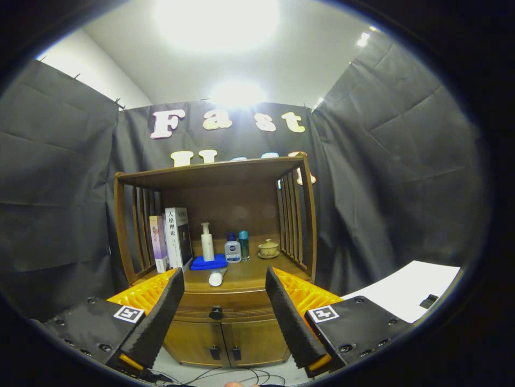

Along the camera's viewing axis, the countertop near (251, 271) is 534 millimetres out.
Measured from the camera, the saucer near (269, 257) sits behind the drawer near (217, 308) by 275 millimetres.
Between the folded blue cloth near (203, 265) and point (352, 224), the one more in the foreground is the folded blue cloth near (203, 265).
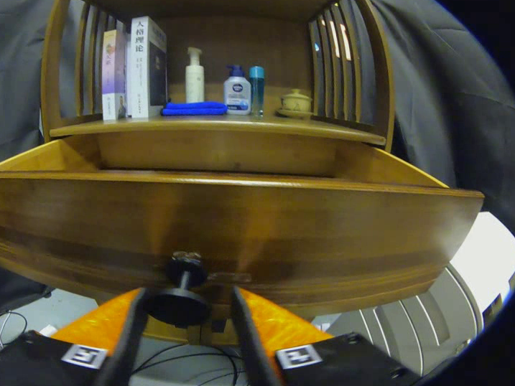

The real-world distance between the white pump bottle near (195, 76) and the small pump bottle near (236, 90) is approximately 103 millimetres.
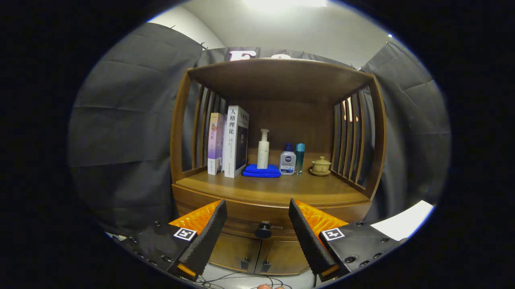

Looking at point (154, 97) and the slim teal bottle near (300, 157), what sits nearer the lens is the slim teal bottle near (300, 157).
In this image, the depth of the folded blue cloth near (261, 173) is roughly 449 millimetres.
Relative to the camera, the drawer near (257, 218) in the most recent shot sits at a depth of 266 millimetres.
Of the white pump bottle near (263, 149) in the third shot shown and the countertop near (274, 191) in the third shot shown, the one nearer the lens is the countertop.
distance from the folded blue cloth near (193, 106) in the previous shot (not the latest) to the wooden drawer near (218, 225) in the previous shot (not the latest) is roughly 390 millimetres
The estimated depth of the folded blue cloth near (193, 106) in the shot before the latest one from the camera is 437 millimetres.
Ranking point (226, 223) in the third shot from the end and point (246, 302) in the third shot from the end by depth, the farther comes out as point (226, 223) in the third shot from the end.
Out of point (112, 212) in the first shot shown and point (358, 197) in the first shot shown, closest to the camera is point (112, 212) in the first shot shown.
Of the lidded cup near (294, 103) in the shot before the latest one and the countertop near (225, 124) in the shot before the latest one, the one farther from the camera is the lidded cup.
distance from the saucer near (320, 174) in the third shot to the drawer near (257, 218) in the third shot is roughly 317 millimetres
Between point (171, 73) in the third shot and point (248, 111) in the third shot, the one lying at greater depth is point (171, 73) in the third shot.
